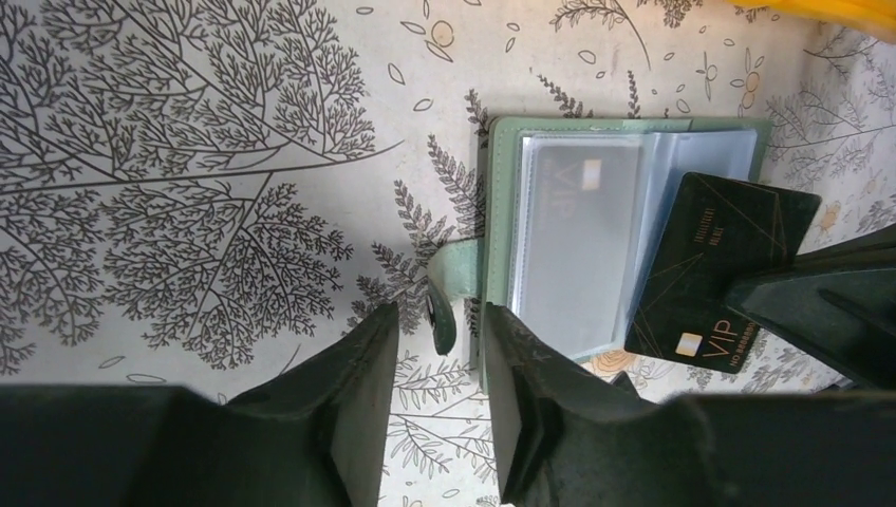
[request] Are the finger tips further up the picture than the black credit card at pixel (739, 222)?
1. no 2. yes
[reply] 1.
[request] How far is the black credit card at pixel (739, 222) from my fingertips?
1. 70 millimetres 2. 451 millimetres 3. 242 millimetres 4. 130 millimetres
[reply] 4.
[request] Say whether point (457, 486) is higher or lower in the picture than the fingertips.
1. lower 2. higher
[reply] 1.
